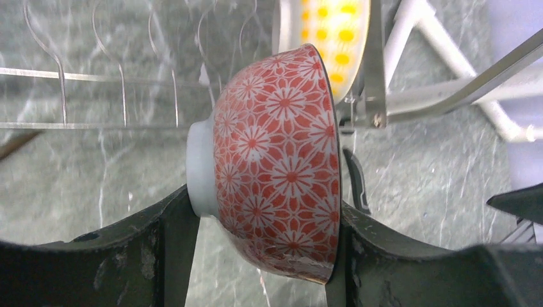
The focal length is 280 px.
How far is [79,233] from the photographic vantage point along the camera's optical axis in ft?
0.769

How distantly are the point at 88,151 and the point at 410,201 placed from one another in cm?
43.4

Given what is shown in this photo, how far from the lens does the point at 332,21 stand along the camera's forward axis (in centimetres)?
19.4

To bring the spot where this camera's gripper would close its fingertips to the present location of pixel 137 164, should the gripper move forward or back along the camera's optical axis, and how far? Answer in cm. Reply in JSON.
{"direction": "forward", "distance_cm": 10.6}

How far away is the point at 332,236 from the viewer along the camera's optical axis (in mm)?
78

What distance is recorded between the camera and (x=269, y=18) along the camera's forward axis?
1.050 ft

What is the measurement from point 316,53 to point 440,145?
45.9 centimetres

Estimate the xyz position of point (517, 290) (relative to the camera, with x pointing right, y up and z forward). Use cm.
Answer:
(2.8, -1.5, 3.1)

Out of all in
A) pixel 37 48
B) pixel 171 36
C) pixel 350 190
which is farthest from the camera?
pixel 350 190

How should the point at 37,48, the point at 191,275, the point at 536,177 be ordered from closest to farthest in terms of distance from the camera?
the point at 191,275 → the point at 37,48 → the point at 536,177

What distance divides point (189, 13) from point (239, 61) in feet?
0.222

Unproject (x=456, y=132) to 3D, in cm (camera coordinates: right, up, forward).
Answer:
(33.6, 4.2, 49.6)

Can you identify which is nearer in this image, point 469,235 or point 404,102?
point 404,102

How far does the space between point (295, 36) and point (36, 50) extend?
20.9 cm

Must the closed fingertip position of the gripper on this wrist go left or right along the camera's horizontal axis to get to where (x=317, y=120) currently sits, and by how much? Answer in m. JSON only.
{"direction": "right", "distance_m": 0.021}

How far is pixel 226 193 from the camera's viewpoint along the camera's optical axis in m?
0.100

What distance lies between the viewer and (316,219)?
0.090m

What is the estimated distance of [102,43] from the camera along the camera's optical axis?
0.242m

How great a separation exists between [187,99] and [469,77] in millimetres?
269

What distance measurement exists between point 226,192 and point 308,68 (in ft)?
0.178

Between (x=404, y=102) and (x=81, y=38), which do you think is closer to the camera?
(x=81, y=38)

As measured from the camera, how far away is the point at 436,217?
0.467m

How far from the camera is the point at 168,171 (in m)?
0.268

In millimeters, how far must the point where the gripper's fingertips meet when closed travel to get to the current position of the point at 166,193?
152

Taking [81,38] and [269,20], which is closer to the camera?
[81,38]

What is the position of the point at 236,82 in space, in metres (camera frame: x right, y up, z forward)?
(-0.014, 0.030, 0.113)

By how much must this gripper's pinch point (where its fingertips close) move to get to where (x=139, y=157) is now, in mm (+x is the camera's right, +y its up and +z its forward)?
(-116, 16, 107)
